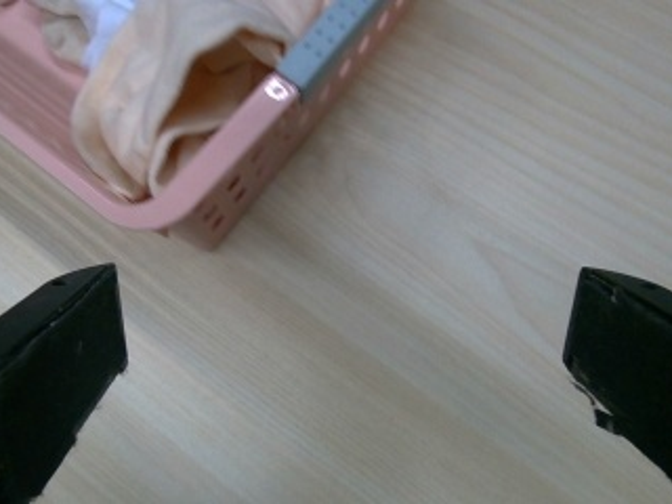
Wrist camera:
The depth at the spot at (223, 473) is 18.9 centimeters.
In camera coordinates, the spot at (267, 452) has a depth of 19.2 centimeters.
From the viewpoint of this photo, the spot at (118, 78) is 18.3 centimeters away.
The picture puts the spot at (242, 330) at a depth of 20.2 centimeters.
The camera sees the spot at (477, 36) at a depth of 23.4 centimeters.
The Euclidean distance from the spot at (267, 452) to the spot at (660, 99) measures 24.5 centimeters.
